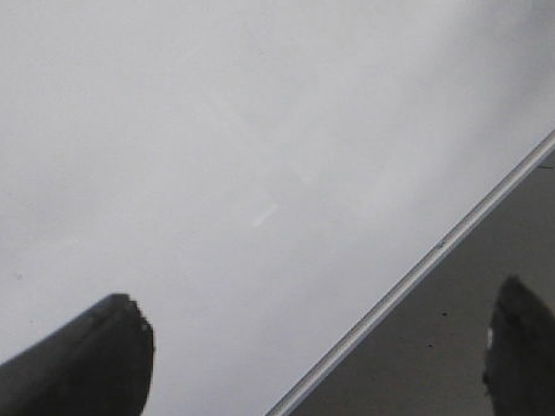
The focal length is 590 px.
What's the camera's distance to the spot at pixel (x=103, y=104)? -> 335 millimetres.
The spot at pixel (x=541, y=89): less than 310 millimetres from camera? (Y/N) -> N.
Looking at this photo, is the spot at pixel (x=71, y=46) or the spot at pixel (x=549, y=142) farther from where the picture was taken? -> The spot at pixel (x=549, y=142).
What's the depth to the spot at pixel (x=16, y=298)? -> 349 millimetres.
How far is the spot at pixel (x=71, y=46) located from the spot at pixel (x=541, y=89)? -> 373 millimetres.
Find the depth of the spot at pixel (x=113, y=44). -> 327 millimetres.
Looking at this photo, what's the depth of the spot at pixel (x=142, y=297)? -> 388 millimetres.
